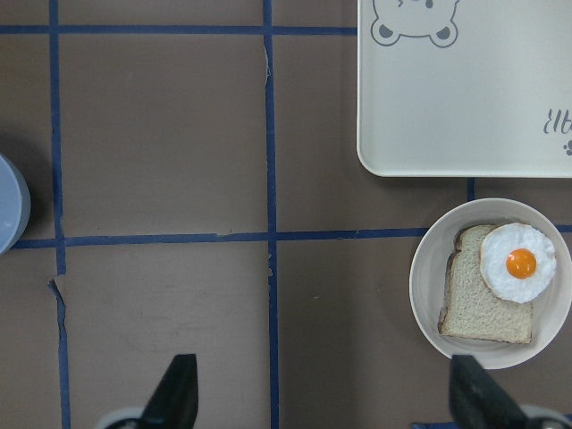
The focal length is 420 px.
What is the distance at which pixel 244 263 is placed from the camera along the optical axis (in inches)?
19.27

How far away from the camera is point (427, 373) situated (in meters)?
0.521

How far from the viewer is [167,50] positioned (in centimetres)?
46.0

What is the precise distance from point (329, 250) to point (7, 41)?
42.2 centimetres

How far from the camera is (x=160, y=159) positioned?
0.472 metres

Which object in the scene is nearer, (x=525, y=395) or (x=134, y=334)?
(x=134, y=334)

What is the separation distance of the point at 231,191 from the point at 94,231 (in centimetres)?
16.2

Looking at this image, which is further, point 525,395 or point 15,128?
point 525,395

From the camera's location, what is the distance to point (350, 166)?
488mm

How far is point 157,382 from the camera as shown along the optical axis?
0.492 m

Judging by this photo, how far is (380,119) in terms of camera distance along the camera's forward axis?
0.483 meters

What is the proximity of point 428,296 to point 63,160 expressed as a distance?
444 mm

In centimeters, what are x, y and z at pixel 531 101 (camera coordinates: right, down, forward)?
(28.3, -13.5, 49.5)

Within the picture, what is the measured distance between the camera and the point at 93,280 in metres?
0.479

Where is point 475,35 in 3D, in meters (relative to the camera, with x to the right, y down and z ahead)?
(0.211, -0.208, 0.481)

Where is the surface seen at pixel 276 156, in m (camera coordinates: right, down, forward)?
(-0.019, -0.067, 0.481)

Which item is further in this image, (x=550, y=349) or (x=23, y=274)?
(x=550, y=349)

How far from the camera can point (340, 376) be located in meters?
0.510

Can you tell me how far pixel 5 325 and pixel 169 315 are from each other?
186 millimetres

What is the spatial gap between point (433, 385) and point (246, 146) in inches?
14.82

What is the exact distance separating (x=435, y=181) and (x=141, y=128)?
13.60 inches
